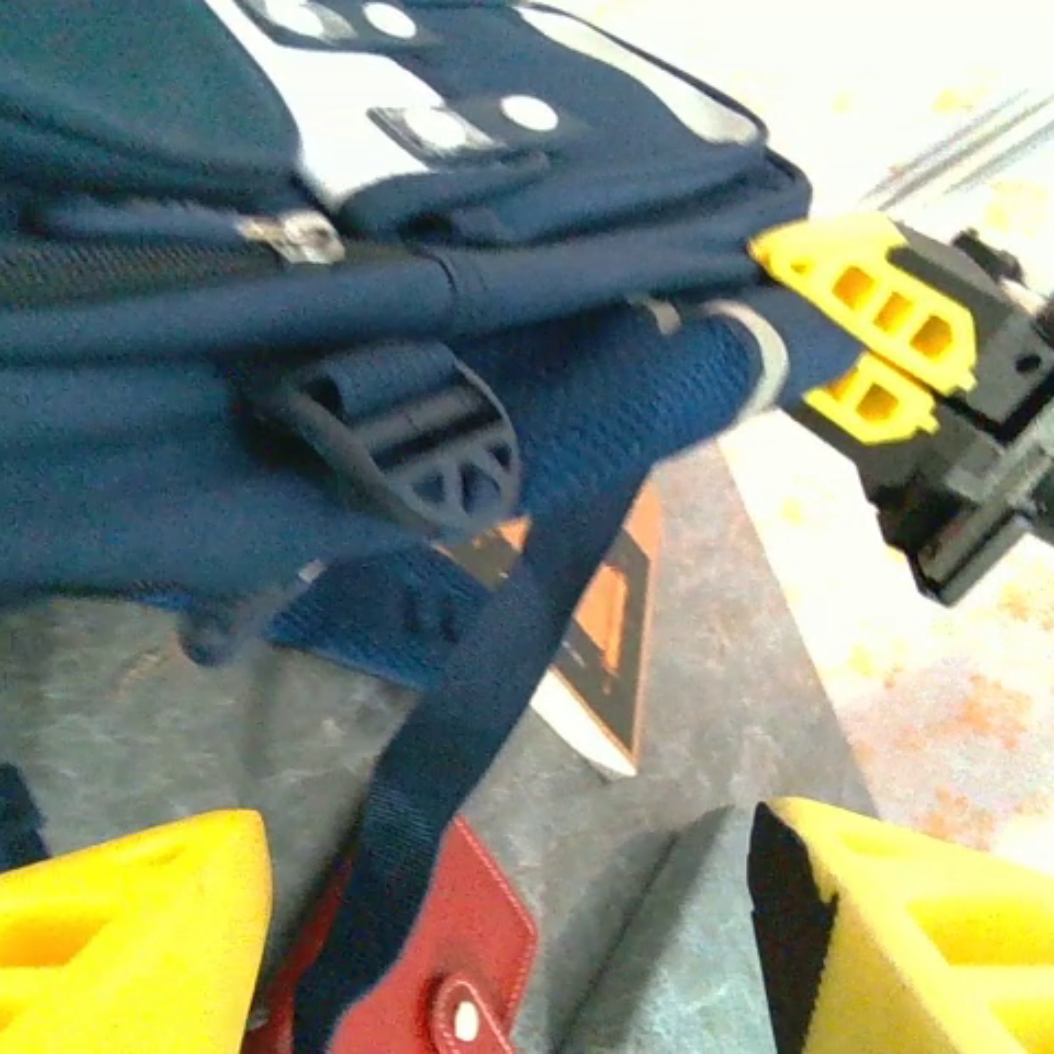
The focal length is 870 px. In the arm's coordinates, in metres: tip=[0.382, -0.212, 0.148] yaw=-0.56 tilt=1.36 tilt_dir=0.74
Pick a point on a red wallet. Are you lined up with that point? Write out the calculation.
Red wallet: pixel (455, 978)
Where the gripper would land if lowered straight down: left of the image
Offset right in the image: about 0.119 m
Offset up in the image: about 0.038 m
Image right, in the arm's axes = (cos(yaw), sin(yaw)) = (cos(-0.56), sin(-0.56)) = (0.847, -0.531)
Image up, in the arm's axes = (-sin(yaw), cos(yaw)) = (0.531, 0.847)
Move = offset right * image right + offset up * image up = 0.119 * (0.847, -0.531) + 0.038 * (0.531, 0.847) = (0.121, -0.031) m
Target = tip + move = (0.382, -0.212) + (0.121, -0.031) = (0.503, -0.243) m
Length of the move = sqrt(0.121^2 + (-0.031)^2) = 0.125 m
Lined up (within 0.02 m)? 0.125 >= 0.02, so no
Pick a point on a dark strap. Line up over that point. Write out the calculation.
Dark strap: pixel (444, 769)
Where the gripper would land if lowered straight down: left of the image
Offset right in the image: about 0.067 m
Offset up in the image: about 0.064 m
Image right, in the arm's axes = (cos(yaw), sin(yaw)) = (cos(-0.56), sin(-0.56)) = (0.847, -0.531)
Image up, in the arm's axes = (-sin(yaw), cos(yaw)) = (0.531, 0.847)
Move = offset right * image right + offset up * image up = 0.067 * (0.847, -0.531) + 0.064 * (0.531, 0.847) = (0.091, 0.019) m
Target = tip + move = (0.382, -0.212) + (0.091, 0.019) = (0.473, -0.193) m
Length of the move = sqrt(0.091^2 + 0.019^2) = 0.093 m
Lined up already (within 0.02 m)? 0.093 >= 0.02, so no
